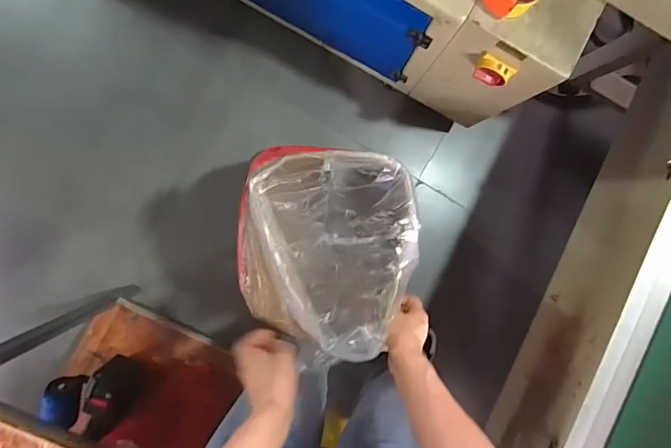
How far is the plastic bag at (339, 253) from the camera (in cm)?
53.1
